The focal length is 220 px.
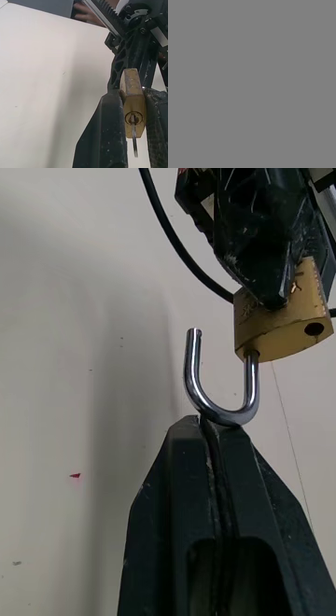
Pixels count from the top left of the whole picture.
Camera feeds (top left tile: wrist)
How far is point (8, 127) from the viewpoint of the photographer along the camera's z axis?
25.5 cm

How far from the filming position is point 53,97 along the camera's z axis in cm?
30.8

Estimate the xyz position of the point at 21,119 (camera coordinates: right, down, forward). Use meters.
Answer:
(-0.073, 0.042, 0.267)

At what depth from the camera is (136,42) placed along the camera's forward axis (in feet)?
0.490

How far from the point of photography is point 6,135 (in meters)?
0.246

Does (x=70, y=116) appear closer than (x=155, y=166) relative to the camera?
No

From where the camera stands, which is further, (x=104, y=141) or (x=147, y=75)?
(x=147, y=75)

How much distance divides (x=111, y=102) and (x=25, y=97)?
22.9 centimetres

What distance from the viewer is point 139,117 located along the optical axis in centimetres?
9.4

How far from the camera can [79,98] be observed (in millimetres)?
319

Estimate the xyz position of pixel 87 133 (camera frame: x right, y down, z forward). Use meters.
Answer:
(0.001, 0.016, 0.072)

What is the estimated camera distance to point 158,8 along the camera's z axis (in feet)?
0.479

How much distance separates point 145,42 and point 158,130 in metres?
0.097

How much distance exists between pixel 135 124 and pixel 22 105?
21.4 cm

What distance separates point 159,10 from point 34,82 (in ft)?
0.730

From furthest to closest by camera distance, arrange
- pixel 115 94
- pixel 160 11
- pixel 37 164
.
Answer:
pixel 37 164 > pixel 160 11 > pixel 115 94

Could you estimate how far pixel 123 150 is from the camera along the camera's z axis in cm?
6.1
